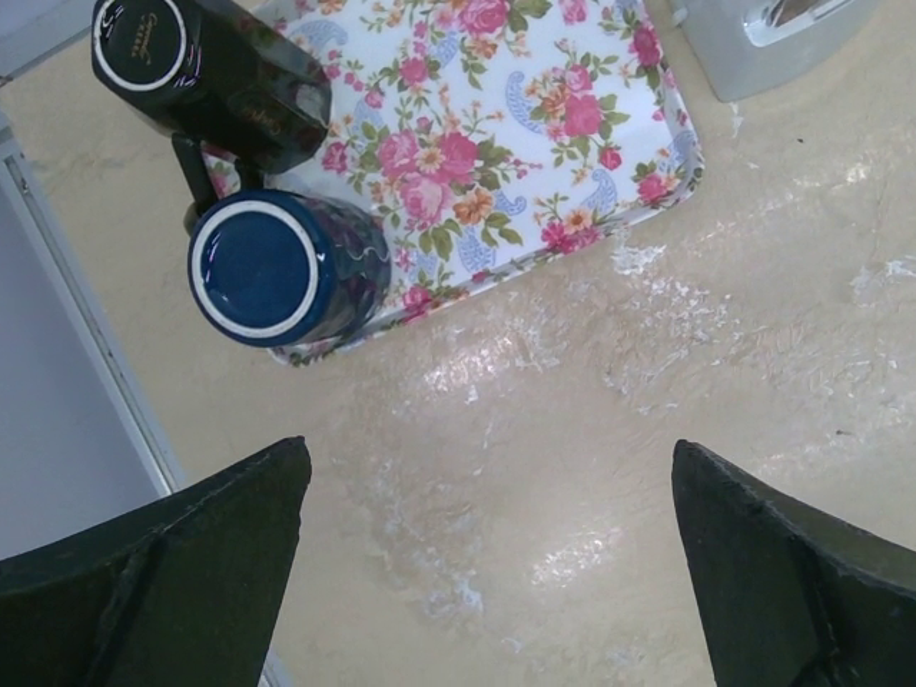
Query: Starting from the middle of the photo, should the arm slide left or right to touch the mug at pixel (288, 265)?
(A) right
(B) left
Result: (B)
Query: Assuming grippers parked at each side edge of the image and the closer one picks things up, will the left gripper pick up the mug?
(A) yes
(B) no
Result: (A)
